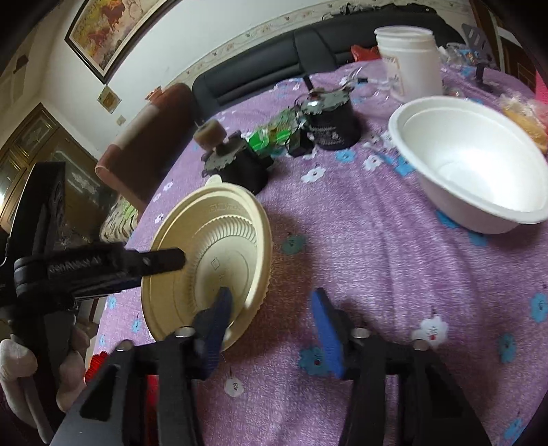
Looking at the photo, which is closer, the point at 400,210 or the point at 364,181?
the point at 400,210

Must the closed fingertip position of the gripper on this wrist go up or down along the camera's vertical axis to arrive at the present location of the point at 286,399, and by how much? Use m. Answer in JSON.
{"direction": "down", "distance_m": 0.077}

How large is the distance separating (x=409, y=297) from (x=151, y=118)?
1548 mm

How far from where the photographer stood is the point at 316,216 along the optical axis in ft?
0.591

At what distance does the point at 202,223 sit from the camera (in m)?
0.210

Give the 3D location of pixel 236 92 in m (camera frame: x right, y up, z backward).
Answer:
(-0.219, 0.925, -1.111)

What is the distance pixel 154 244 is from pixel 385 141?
260 mm

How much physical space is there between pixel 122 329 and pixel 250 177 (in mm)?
291

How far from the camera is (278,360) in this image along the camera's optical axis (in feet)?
0.437

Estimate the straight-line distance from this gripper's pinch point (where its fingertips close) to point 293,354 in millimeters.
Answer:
48

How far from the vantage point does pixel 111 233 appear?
5.775ft

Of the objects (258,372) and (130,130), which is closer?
(258,372)

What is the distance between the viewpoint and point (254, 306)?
0.116 meters

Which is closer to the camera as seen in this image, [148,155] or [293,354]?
[293,354]

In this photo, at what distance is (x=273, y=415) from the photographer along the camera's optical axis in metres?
0.111

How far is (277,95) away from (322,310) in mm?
439

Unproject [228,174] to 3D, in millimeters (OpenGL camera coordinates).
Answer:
(-45, 66, -214)

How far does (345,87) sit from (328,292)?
209mm

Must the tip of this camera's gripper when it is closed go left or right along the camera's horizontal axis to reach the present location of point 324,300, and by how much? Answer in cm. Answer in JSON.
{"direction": "right", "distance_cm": 2.7}

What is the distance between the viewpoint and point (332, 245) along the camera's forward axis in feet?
0.519

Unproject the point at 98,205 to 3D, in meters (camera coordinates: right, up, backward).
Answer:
(-2.513, 0.454, -2.296)

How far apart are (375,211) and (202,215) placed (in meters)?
0.160

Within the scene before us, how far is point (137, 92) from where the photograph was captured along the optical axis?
1.372m

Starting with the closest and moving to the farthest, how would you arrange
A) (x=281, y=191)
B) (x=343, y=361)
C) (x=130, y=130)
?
(x=343, y=361) → (x=281, y=191) → (x=130, y=130)

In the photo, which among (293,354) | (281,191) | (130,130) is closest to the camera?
(293,354)

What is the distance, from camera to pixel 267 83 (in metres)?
1.015

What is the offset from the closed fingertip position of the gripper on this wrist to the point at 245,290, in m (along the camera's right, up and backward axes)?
(-0.022, -0.009, -0.045)
